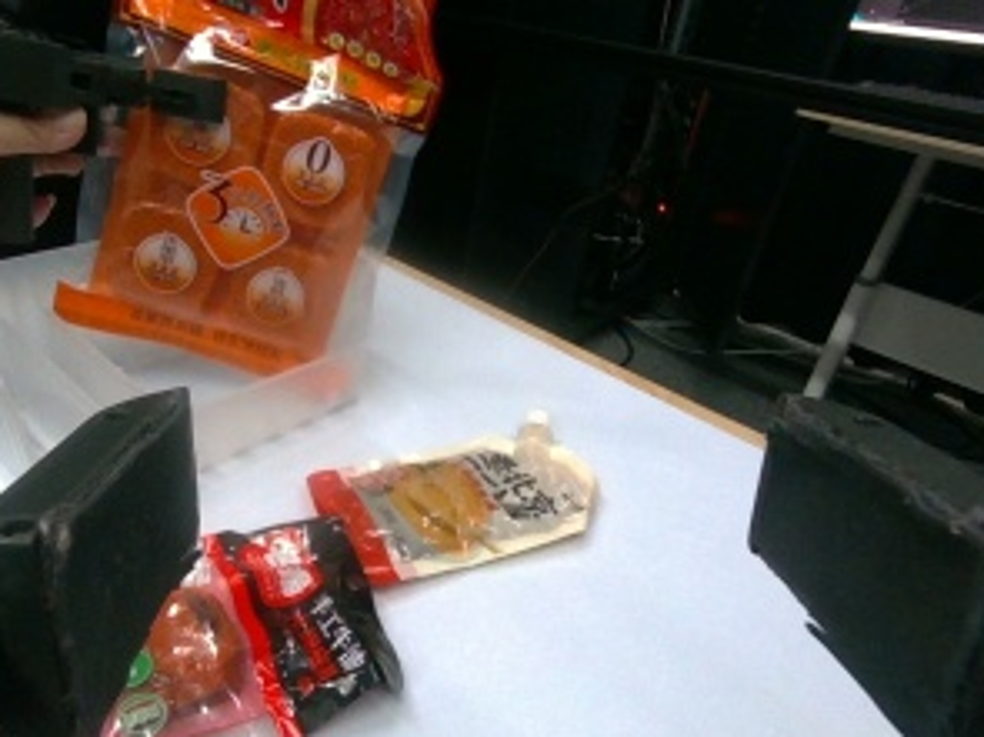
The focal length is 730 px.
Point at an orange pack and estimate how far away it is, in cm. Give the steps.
Location: (255, 205)
Opposite edges: (125, 138), (399, 200)
Apparent size = √((399 - 125)² + (200 - 138)²) = 281 px
True size ≈ 16.6 cm
Depth = focal length × true size / apparent size = 730 × 16.6 / 281 = 43.1 cm
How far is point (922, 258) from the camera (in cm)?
162.6
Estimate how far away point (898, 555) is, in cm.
7.2
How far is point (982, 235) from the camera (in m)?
1.538
